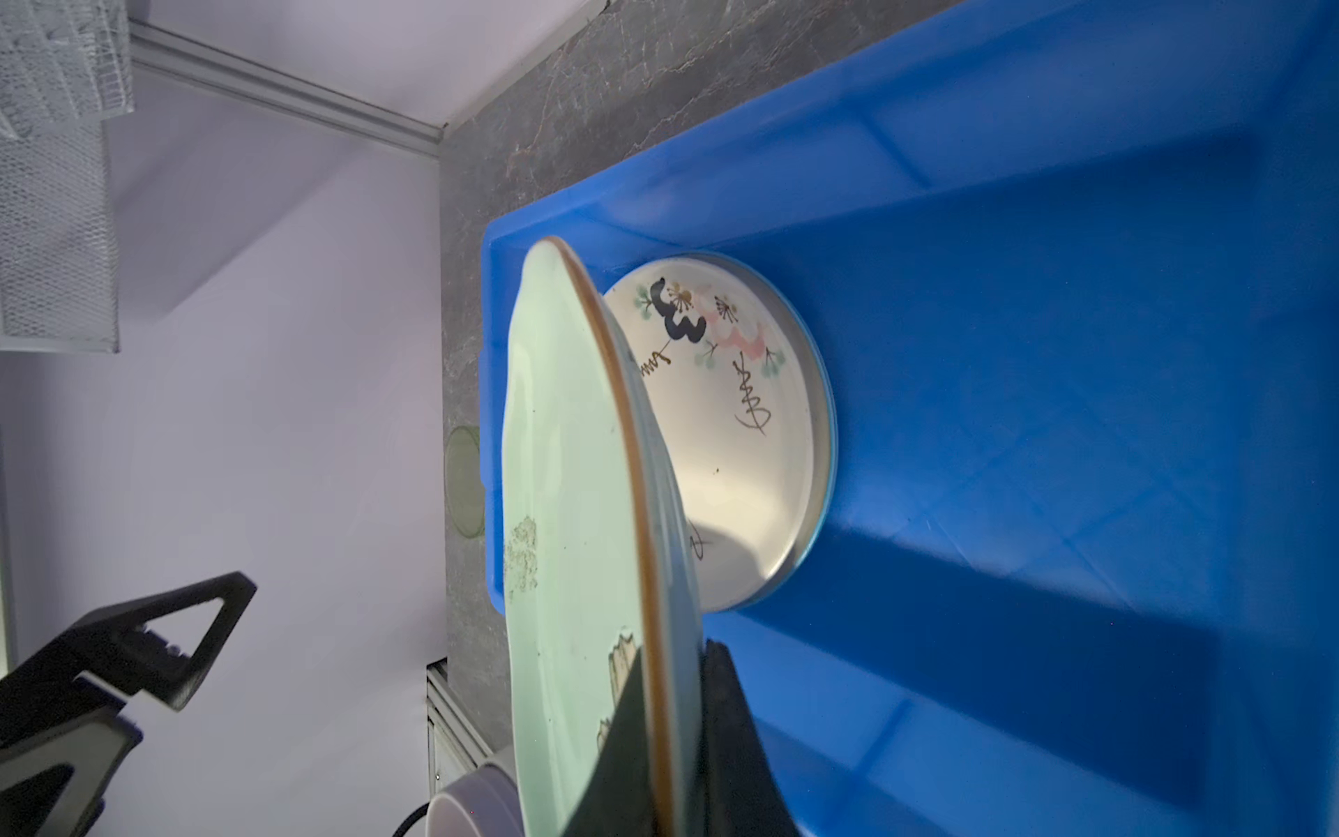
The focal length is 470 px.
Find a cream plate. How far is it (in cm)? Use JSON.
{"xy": [718, 338], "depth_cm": 27.2}
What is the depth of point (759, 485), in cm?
26.2
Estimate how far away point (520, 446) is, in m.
0.201
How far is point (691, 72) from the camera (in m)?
0.311
